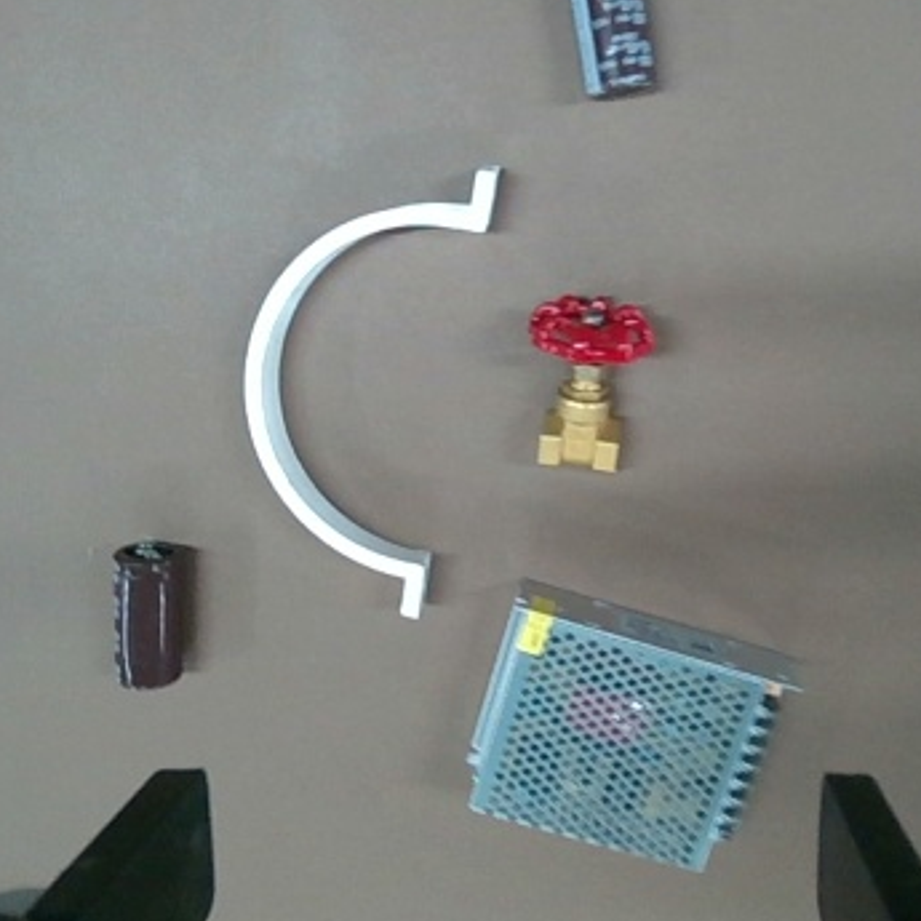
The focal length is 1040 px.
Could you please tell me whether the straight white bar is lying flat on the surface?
The white piece is actually curved into an arc rather than straight, and it is lying on the surface.
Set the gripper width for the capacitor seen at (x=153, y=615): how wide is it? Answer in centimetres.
About 3 centimeters.
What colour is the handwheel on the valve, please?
The handwheel on the valve is red.
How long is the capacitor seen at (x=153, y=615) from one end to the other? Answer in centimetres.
About 7 centimeters.
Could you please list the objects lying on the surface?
Two capacitors, a curved white bracket, a valve and a perforated metal box.
